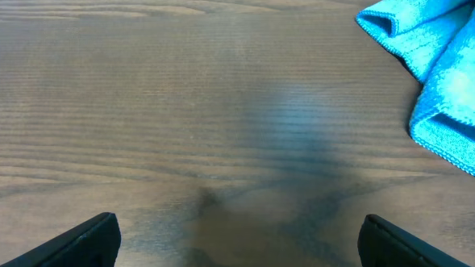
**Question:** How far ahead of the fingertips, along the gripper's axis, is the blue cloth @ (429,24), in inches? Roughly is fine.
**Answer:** about 8 in

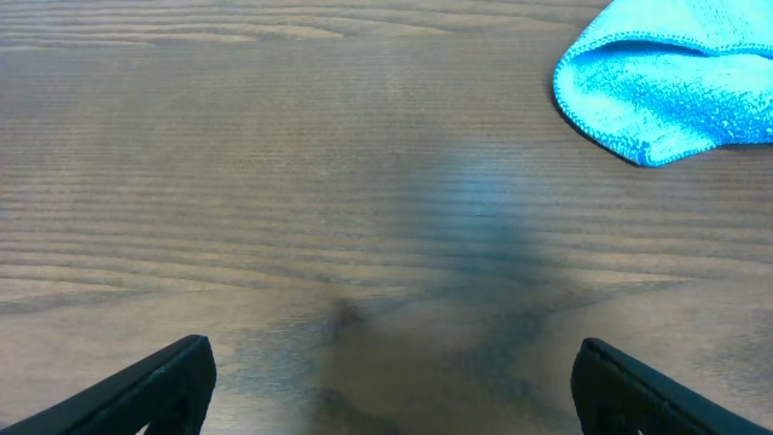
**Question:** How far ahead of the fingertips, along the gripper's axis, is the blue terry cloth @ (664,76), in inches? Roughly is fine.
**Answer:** about 6 in

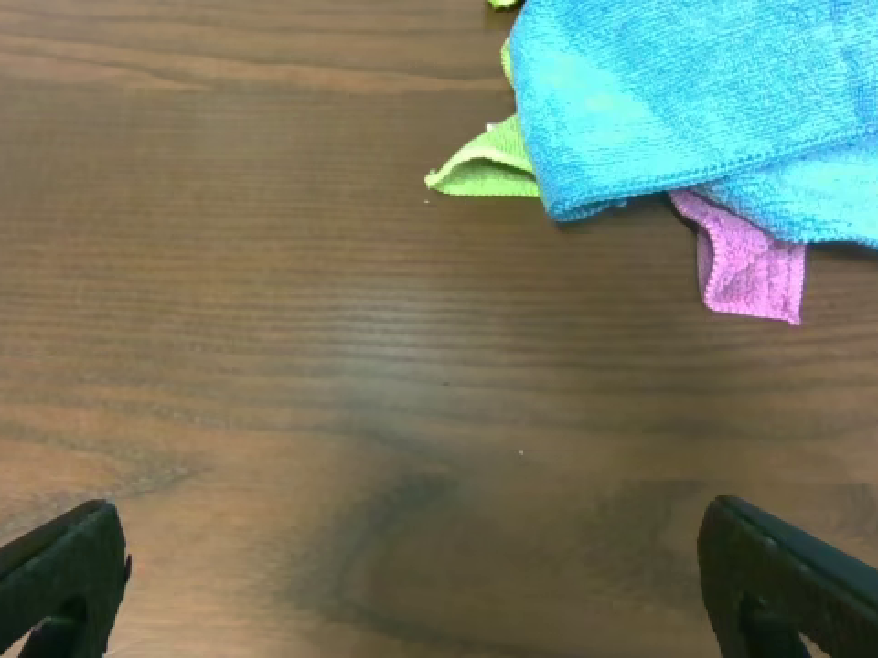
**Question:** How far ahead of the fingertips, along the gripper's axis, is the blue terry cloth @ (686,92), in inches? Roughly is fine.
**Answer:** about 6 in

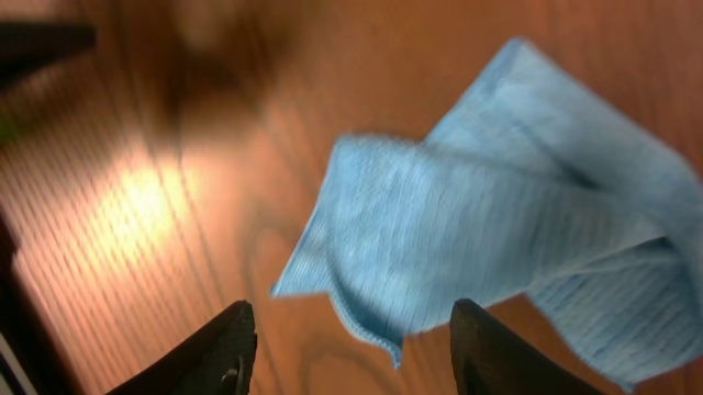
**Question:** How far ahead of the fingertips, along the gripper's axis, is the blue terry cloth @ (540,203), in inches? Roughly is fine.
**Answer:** about 5 in

